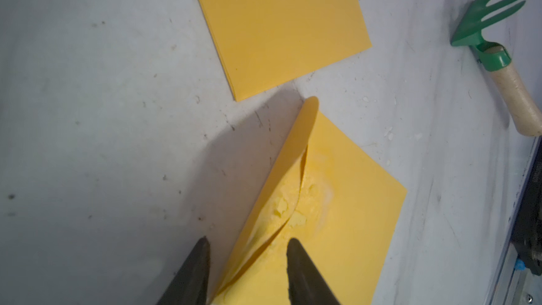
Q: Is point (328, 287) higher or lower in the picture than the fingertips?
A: Lower
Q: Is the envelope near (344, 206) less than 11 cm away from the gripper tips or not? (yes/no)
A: Yes
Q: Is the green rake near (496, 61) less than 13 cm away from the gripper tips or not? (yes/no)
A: No
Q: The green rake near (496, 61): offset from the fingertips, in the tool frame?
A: Right 24.1 cm; up 5.4 cm; forward 14.9 cm
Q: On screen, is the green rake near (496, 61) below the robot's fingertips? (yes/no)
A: No
